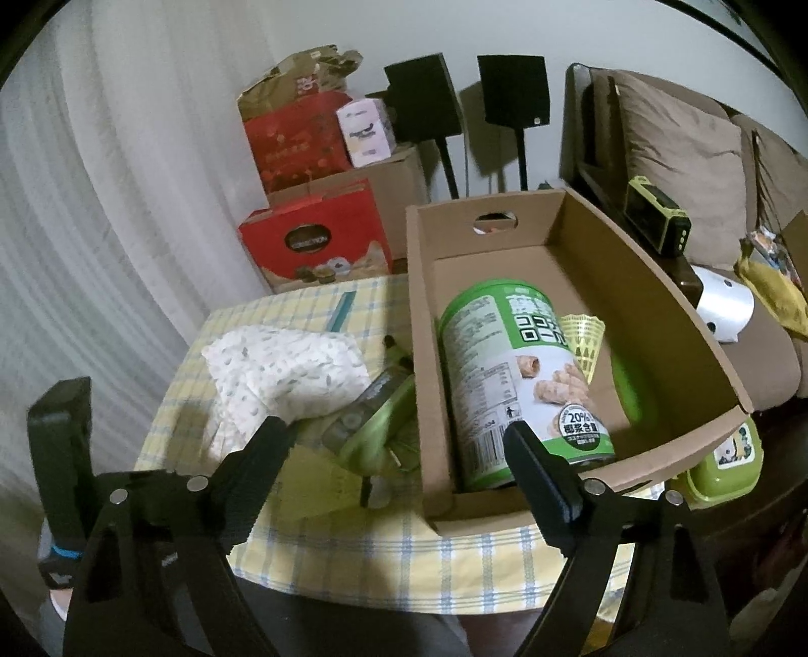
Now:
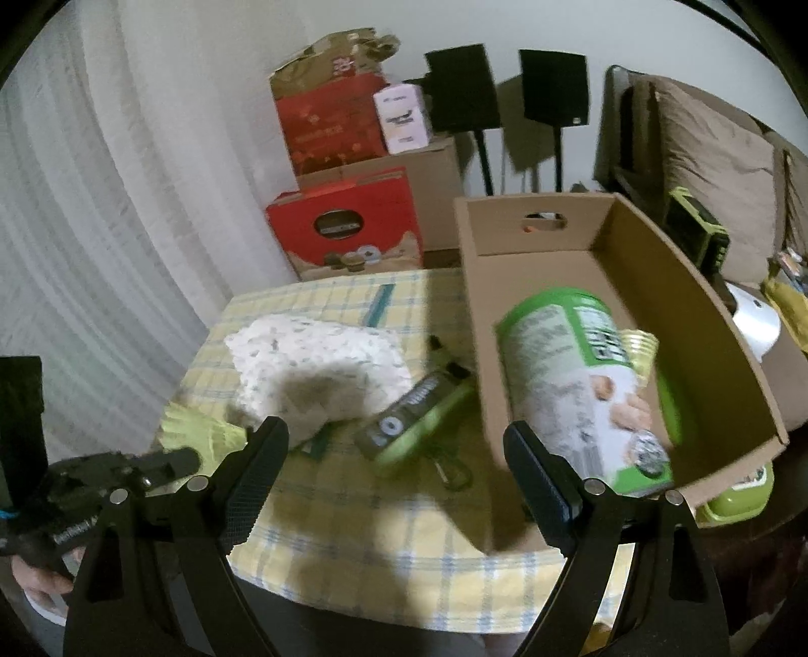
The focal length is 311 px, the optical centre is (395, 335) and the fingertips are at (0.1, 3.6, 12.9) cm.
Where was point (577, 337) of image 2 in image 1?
[506, 322]
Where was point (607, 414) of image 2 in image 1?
[533, 390]
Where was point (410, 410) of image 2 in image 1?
[367, 404]
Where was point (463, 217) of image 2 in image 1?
[412, 223]
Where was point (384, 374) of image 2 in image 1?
[344, 374]
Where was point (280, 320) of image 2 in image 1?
[250, 330]
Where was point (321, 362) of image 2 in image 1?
[286, 366]
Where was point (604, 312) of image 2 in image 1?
[539, 298]
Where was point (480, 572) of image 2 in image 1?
[437, 553]
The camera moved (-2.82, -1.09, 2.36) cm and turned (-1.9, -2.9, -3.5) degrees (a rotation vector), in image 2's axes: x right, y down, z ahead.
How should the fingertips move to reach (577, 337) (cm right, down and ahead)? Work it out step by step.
In image 1: (506, 322)
Lens distortion: too large to triangulate
Estimated depth ≈ 16.4 cm
Right of the camera ≈ 10.9 cm
Down from the camera ≈ 0.1 cm
Offset = (right, down, depth) - fingertips = (10.9, 0.1, 16.4) - (0.1, 3.6, 12.9) = (10.8, -3.5, 3.5) cm
Between the fingers? no
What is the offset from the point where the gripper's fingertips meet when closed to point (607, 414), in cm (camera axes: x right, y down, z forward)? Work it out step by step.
In image 1: (533, 390)
Lens distortion: too large to triangulate
Estimated depth ≈ 12.7 cm
Right of the camera ≈ 10.7 cm
Down from the camera ≈ 4.0 cm
Offset = (right, down, depth) - fingertips = (10.7, 4.0, 12.7) - (0.1, 3.6, 12.9) = (10.6, 0.4, -0.2) cm
Between the fingers? no
